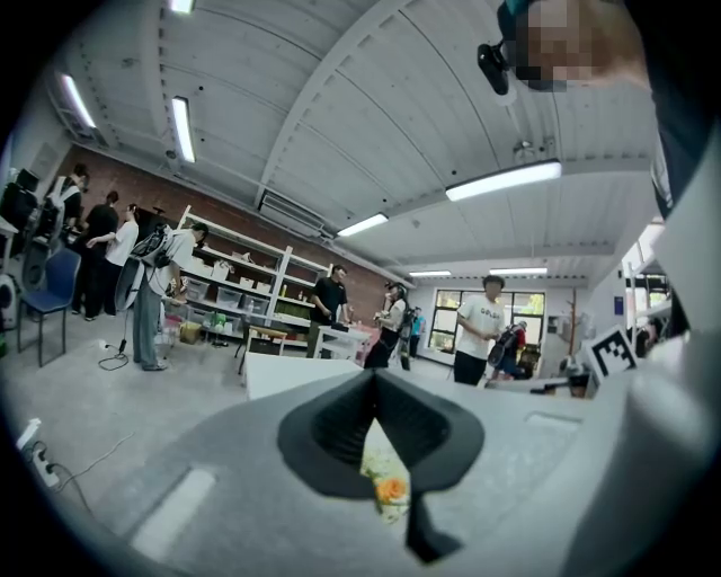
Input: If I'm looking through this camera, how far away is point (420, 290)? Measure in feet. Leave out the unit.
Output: 18.5
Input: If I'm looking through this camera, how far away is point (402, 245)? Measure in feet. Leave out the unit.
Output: 12.9
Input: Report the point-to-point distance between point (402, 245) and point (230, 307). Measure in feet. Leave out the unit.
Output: 12.4
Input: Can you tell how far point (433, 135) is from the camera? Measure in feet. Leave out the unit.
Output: 4.4
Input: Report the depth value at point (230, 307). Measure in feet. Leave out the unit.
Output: 8.0
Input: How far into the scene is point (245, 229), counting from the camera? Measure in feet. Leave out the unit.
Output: 10.0
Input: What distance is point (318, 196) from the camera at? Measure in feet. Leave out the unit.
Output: 9.2
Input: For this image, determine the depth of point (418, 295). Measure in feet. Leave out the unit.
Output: 18.6
